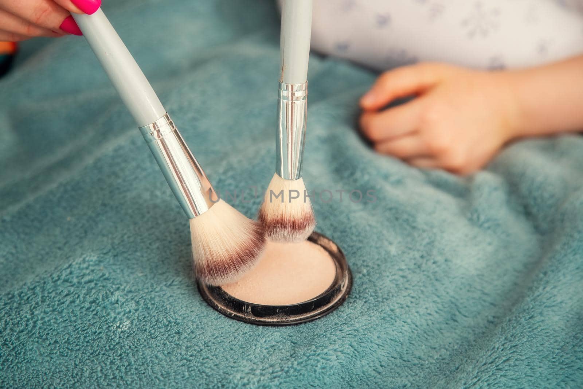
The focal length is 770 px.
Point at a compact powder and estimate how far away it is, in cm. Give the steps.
Pixel: (286, 275)
Endpoints: (228, 292), (333, 260)
Apparent size = √((333 − 228)² + (292 − 260)²) = 110 px
True size ≈ 4.7 cm
Distance from the camera = focal length × true size / apparent size = 770 × 4.7 / 110 = 32.9 cm
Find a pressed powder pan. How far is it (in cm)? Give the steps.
Pixel: (289, 309)
Endpoints: (219, 311), (351, 277)
Apparent size = √((351 − 219)² + (311 − 277)²) = 136 px
True size ≈ 5.5 cm
Distance from the camera = focal length × true size / apparent size = 770 × 5.5 / 136 = 31.1 cm
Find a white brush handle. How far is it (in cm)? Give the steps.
Pixel: (121, 67)
Endpoints: (84, 14), (154, 121)
Apparent size = √((154 − 84)² + (121 − 14)²) = 128 px
True size ≈ 4.6 cm
Distance from the camera = focal length × true size / apparent size = 770 × 4.6 / 128 = 27.7 cm
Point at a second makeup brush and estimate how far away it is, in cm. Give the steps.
Pixel: (177, 165)
Endpoints: (89, 15), (241, 275)
Apparent size = √((241 − 89)² + (275 − 15)²) = 301 px
True size ≈ 11.5 cm
Distance from the camera = focal length × true size / apparent size = 770 × 11.5 / 301 = 29.4 cm
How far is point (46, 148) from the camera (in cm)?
42.4
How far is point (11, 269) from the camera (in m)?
0.337
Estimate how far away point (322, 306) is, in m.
0.313
